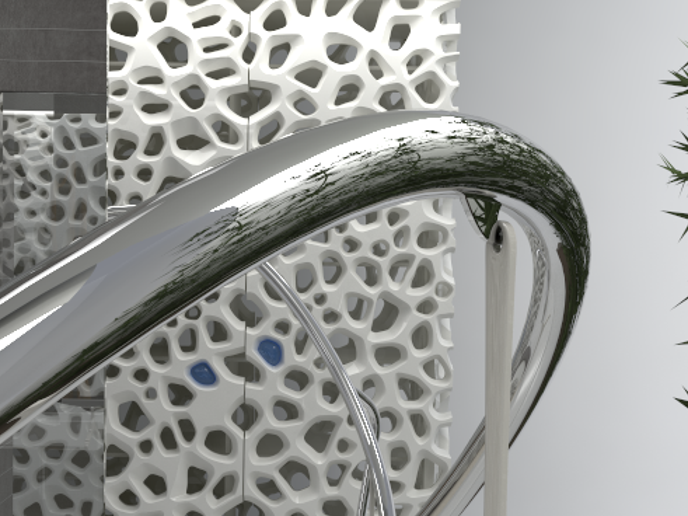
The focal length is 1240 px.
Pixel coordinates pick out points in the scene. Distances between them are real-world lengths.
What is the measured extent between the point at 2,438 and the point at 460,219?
305 inches

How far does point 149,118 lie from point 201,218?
5.43 meters

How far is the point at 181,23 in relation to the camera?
19.4 feet

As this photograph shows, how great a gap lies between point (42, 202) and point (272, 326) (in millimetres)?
2395

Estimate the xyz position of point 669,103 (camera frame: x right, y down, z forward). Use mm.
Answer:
(2134, -1013, 8279)

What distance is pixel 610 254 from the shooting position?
8.27 metres

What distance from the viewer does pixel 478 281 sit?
8240 millimetres

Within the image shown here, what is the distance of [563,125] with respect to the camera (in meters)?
8.26

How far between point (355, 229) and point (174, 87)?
1.09 metres

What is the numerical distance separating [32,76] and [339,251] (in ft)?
8.19

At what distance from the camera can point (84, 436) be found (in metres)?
3.67

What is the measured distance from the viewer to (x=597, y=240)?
27.1 feet

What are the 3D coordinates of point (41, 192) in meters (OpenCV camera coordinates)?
(-0.90, -0.19, 3.67)

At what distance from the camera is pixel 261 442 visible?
21.6 ft

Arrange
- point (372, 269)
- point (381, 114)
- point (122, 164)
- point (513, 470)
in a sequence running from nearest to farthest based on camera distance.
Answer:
point (381, 114) < point (122, 164) < point (372, 269) < point (513, 470)

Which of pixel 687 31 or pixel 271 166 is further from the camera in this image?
pixel 687 31

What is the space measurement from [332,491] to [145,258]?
5.47 meters

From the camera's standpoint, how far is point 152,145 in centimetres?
705

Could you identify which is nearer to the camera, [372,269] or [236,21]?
[236,21]

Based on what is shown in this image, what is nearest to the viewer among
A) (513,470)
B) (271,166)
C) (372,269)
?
(271,166)

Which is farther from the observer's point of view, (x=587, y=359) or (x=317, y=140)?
(x=587, y=359)

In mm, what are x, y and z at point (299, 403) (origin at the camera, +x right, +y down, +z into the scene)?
(-216, 697, 5935)

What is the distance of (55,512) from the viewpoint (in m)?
3.67
